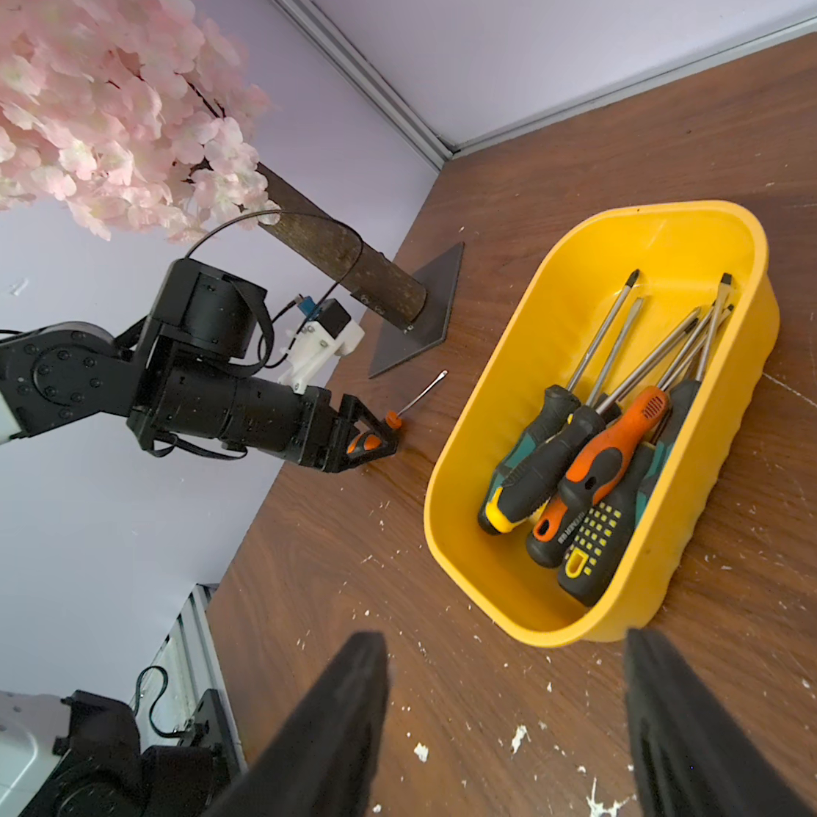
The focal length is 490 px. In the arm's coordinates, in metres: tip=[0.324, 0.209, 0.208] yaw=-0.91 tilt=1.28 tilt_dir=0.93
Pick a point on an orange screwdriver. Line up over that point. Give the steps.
Orange screwdriver: at (370, 442)
Going straight down, the gripper lands at: (800, 760)
Offset right in the image ≈ -0.302 m
Offset up in the image ≈ 0.266 m
Image right, in the arm's axes = (cos(yaw), sin(yaw)) = (cos(-0.91), sin(-0.91)) = (0.614, -0.790)
Image up, in the arm's axes = (-sin(yaw), cos(yaw)) = (0.790, 0.614)
Move = offset right · image right + offset up · image up = -0.302 · (0.614, -0.790) + 0.266 · (0.790, 0.614) = (0.025, 0.402) m
New position = tip + move = (0.324, 0.209) + (0.025, 0.402) = (0.349, 0.611) m
Length of the move = √(0.025² + 0.402²) = 0.403 m
Lined up to begin with (within 0.02 m)? 0.403 ≥ 0.02, so no
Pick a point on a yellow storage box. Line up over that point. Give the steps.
Yellow storage box: at (688, 243)
Going straight down, the gripper lands at: (800, 760)
Offset right in the image ≈ 0.043 m, after correcting for the viewing angle (in raw pixels, the point is left of the landing spot)
Offset up in the image ≈ 0.246 m
Image right, in the arm's axes = (cos(yaw), sin(yaw)) = (cos(-0.91), sin(-0.91)) = (0.614, -0.790)
Image up, in the arm's axes = (-sin(yaw), cos(yaw)) = (0.790, 0.614)
Move = offset right · image right + offset up · image up = 0.043 · (0.614, -0.790) + 0.246 · (0.790, 0.614) = (0.221, 0.117) m
New position = tip + move = (0.324, 0.209) + (0.221, 0.117) = (0.545, 0.326) m
Length of the move = √(0.221² + 0.117²) = 0.250 m
Lined up to begin with (within 0.02 m)? 0.250 ≥ 0.02, so no
